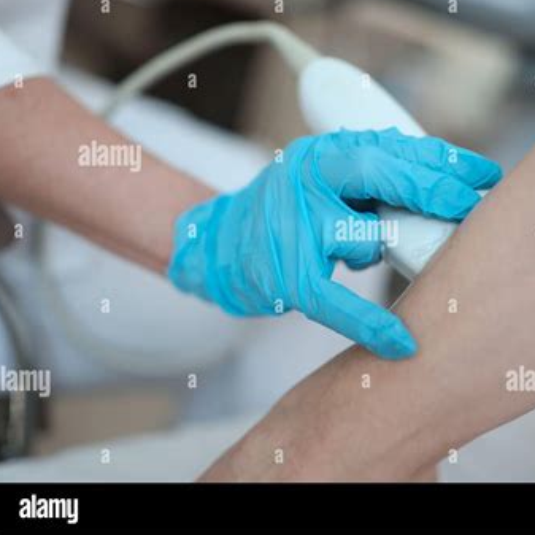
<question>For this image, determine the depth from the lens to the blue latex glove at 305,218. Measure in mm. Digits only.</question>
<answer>763</answer>
